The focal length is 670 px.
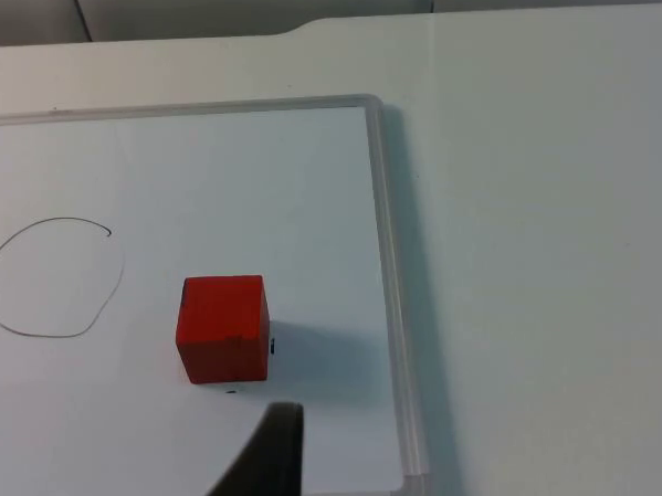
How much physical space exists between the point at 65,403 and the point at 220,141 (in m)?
0.270

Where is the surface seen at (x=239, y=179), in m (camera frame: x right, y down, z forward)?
(-0.077, -0.057, 0.566)

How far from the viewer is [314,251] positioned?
507 mm

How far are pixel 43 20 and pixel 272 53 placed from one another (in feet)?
0.963

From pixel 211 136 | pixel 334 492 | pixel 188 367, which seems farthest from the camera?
pixel 211 136

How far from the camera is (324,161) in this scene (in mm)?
577

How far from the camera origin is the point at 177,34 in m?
0.813

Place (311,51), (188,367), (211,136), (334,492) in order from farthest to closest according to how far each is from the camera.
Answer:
(311,51)
(211,136)
(188,367)
(334,492)

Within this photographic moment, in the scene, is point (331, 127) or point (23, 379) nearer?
point (23, 379)

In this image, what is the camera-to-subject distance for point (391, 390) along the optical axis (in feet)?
1.391

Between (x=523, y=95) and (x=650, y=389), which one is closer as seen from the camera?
(x=650, y=389)

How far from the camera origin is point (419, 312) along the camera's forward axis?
0.471m

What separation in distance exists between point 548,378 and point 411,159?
232mm

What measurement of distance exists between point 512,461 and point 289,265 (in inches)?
8.10

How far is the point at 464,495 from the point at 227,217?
0.908 ft

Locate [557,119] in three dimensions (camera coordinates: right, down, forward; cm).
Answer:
(20.2, -11.4, 61.1)

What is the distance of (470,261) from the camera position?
0.502 m

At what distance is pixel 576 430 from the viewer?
405 millimetres

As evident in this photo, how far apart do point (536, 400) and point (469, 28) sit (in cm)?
44.7

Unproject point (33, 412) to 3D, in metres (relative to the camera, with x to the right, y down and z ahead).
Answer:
(-0.187, 0.104, 0.425)

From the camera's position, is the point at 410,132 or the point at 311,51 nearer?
the point at 410,132

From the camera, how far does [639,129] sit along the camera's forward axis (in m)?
0.596

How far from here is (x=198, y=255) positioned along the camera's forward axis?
1.669 feet
